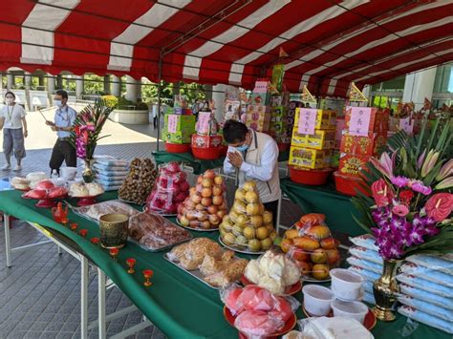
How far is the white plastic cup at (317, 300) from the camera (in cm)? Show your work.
Edges: (317, 284), (317, 316)
Actual size ≈ 10.1 cm
Size in the image = 316 − 284 = 32 px
Focal length ≈ 340 px
Depth = focal length × actual size / size in the image = 340 × 10.1 / 32 = 107.3 cm
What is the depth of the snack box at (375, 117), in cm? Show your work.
Edges: (344, 117), (389, 121)
Actual size ≈ 31.6 cm
Size in the image = √((389 − 344)² + (121 − 117)²) = 45 px
Depth = focal length × actual size / size in the image = 340 × 31.6 / 45 = 238.8 cm
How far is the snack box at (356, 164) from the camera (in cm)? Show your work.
Edges: (339, 160), (368, 160)
Actual size ≈ 21.5 cm
Size in the image = 368 − 339 = 29 px
Depth = focal length × actual size / size in the image = 340 × 21.5 / 29 = 252.1 cm
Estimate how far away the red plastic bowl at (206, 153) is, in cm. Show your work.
Edges: (192, 153), (220, 153)
Actual size ≈ 30.6 cm
Size in the image = 220 − 192 = 28 px
Depth = focal length × actual size / size in the image = 340 × 30.6 / 28 = 371.6 cm
